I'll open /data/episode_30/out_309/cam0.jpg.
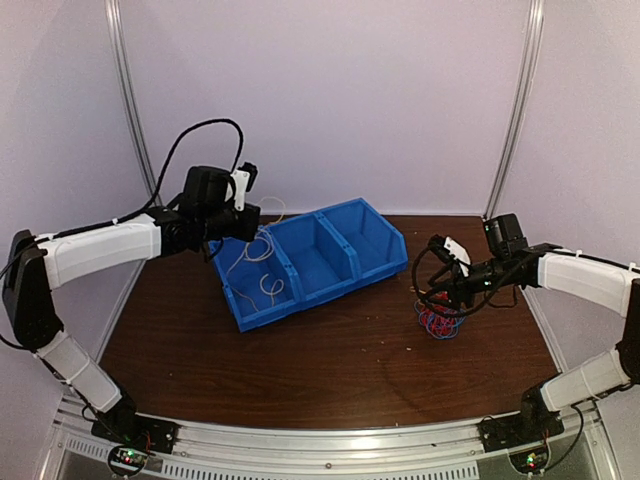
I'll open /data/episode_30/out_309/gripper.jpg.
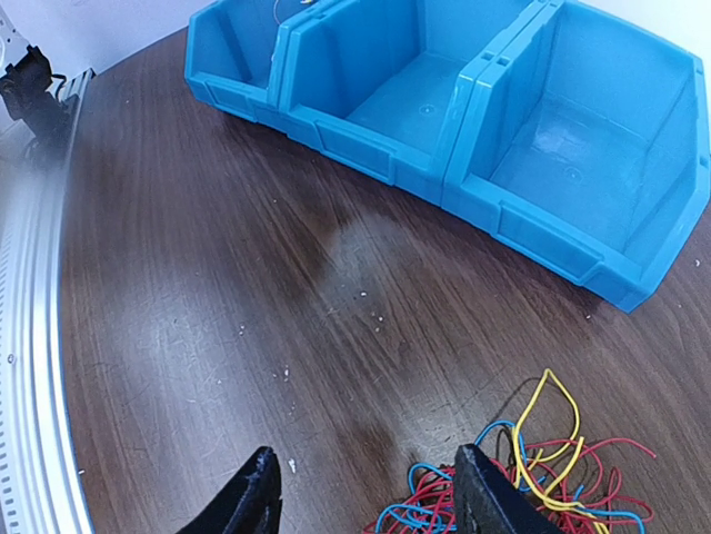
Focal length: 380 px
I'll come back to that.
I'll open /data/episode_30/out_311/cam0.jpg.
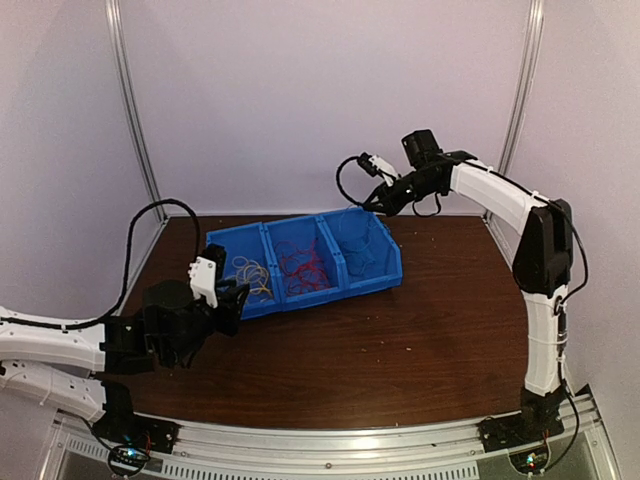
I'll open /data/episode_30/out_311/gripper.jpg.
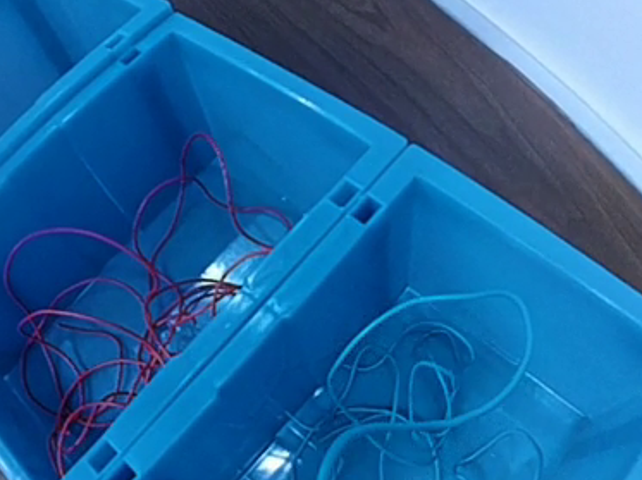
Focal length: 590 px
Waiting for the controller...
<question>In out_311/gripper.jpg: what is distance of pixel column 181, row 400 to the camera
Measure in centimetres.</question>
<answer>19.7 cm</answer>
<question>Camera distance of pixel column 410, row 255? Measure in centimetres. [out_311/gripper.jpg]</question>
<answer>28.3 cm</answer>
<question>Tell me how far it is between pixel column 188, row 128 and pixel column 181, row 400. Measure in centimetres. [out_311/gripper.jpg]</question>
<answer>18.7 cm</answer>
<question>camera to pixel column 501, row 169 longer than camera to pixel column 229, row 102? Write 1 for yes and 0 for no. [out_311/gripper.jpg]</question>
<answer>1</answer>
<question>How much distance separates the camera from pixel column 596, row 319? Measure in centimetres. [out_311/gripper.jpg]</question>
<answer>20.9 cm</answer>
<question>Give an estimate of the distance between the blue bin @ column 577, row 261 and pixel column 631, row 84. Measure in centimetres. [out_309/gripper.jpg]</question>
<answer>21.8 cm</answer>
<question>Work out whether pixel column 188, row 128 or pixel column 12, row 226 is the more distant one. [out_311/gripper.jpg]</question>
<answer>pixel column 188, row 128</answer>
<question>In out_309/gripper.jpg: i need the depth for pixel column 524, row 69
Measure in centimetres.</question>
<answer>23.3 cm</answer>
